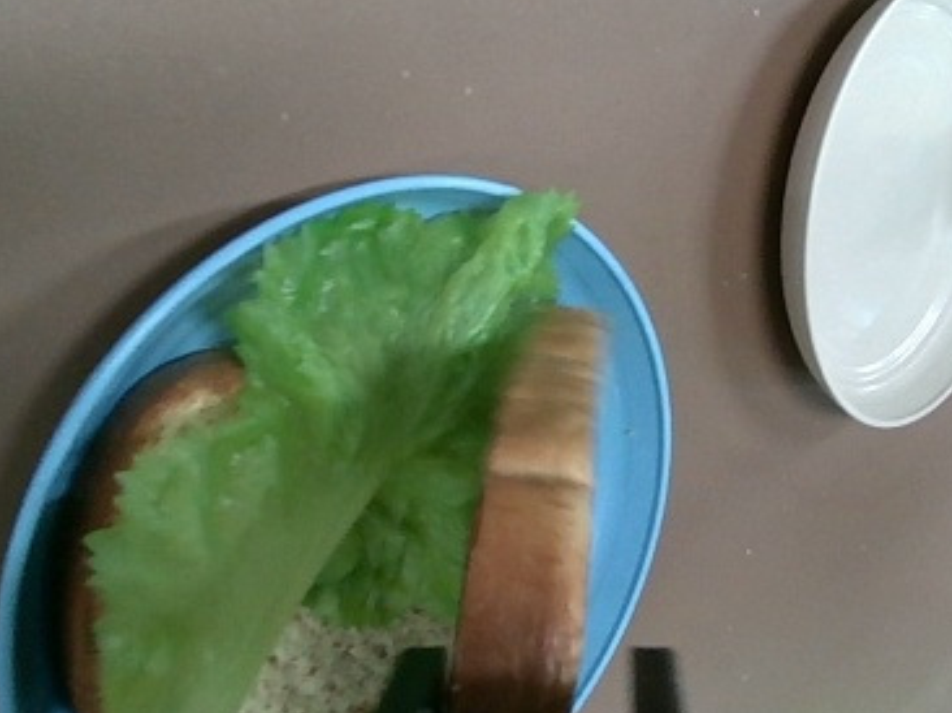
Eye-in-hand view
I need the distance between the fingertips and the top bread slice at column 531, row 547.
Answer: 28 mm.
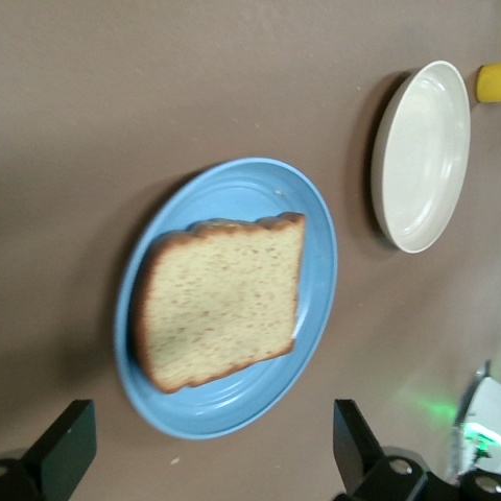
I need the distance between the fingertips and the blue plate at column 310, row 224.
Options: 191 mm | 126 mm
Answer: 191 mm
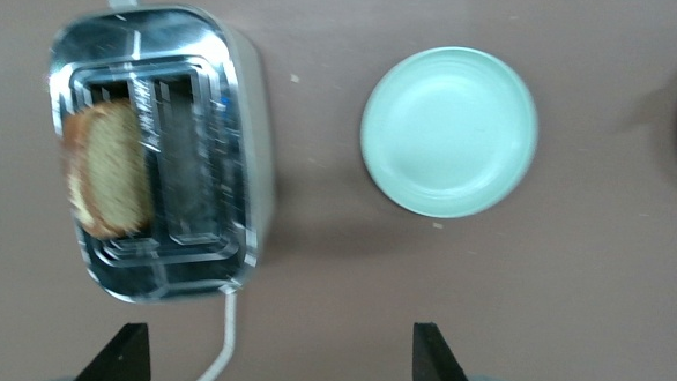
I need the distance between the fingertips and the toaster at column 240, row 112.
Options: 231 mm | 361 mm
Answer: 231 mm
